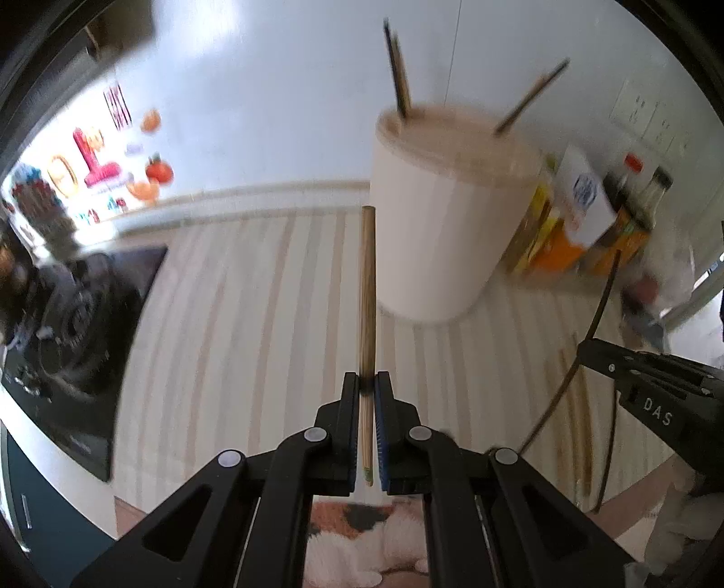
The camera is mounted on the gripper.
In the real scene, the surface at x=538, y=376 and the surface at x=463, y=250 are separated by 7.2 inches, point to point.
The distance separating the surface at x=135, y=313 and the surface at x=304, y=162 is roughly 13.0 inches.
Ranking the surface at x=178, y=337 and the surface at x=304, y=162 by depth, the farther comes out as the surface at x=304, y=162.
